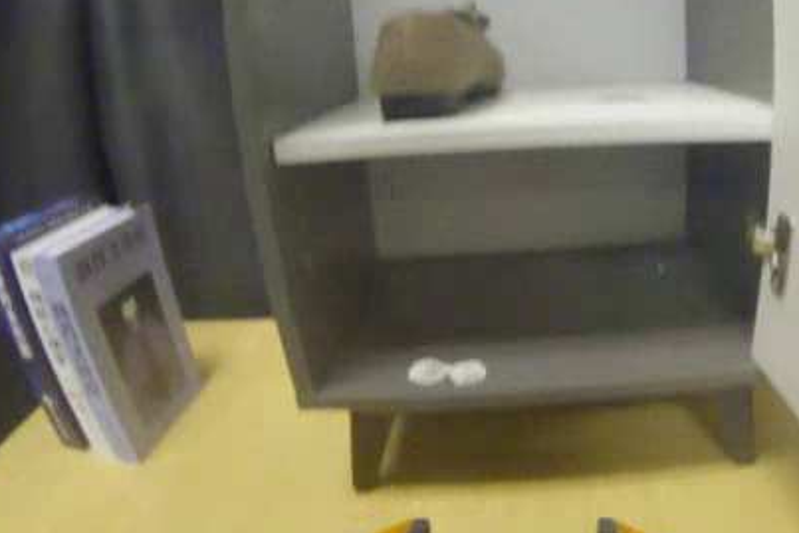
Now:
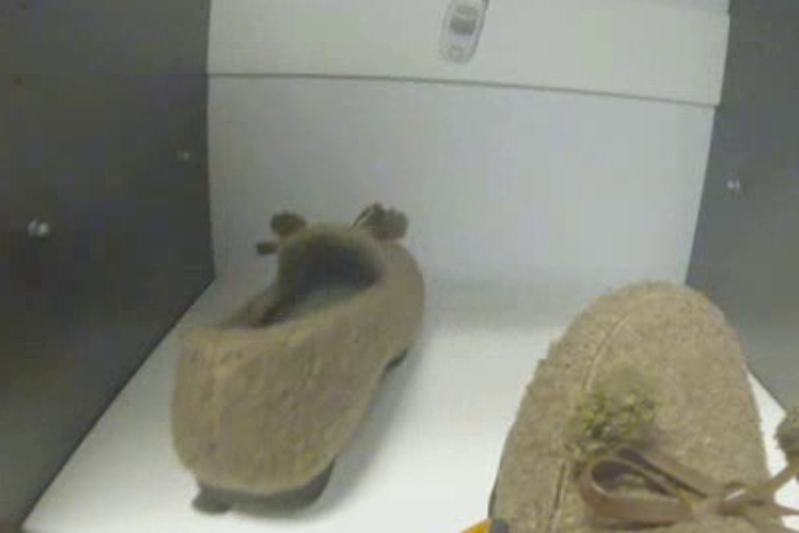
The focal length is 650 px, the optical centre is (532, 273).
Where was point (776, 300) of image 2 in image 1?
[726, 44]
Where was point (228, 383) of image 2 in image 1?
[410, 26]
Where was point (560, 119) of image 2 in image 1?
out of view
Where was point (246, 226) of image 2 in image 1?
hidden
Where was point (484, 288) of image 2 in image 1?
[547, 84]
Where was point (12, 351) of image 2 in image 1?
[276, 56]
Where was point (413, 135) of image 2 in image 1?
out of view
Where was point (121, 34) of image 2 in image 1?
out of view
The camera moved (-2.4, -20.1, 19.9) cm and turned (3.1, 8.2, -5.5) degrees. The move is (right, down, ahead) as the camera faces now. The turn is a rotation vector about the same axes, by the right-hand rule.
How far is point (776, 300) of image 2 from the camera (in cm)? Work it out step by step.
Match in image 1: (726, 44)
Lens distortion: too large to triangulate
Depth by eye ≈ 34.4 cm
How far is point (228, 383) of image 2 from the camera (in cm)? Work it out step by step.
Match in image 1: (410, 26)
Lens distortion: too large to triangulate
Depth by eye ≈ 18.4 cm
